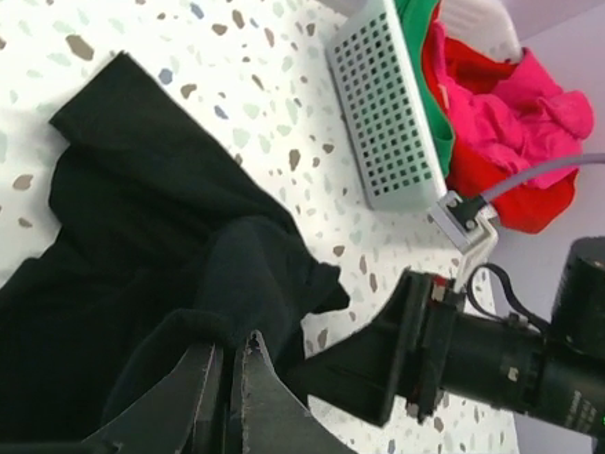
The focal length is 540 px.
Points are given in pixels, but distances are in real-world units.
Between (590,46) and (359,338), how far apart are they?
0.651m

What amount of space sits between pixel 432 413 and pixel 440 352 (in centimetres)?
4.0

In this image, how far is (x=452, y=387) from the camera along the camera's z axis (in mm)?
353

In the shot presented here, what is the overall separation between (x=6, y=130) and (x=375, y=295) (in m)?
0.383

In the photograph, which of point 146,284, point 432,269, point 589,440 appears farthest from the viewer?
point 589,440

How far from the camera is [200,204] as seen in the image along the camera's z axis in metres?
0.386

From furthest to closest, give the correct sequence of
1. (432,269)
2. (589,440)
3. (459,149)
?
(589,440) → (432,269) → (459,149)

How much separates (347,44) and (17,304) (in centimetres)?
41.5

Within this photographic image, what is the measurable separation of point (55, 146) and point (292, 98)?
10.21 inches

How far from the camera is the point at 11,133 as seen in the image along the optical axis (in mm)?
318

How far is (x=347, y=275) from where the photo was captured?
539mm

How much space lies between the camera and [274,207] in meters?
0.453

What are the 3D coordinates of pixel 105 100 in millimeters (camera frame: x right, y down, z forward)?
(-135, -87, 363)

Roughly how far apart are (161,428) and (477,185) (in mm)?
517

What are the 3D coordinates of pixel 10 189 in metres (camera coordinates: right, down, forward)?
(-0.175, -0.023, 0.309)

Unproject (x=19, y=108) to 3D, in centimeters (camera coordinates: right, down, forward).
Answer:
(-17.7, -7.4, 32.6)

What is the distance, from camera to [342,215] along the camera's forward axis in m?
0.553

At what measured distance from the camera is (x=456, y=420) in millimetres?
637

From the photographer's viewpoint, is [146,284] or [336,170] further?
[336,170]

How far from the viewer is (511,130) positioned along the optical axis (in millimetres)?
674

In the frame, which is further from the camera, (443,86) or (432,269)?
(432,269)

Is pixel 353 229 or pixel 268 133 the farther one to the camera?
pixel 353 229

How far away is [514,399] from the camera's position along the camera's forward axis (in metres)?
0.338
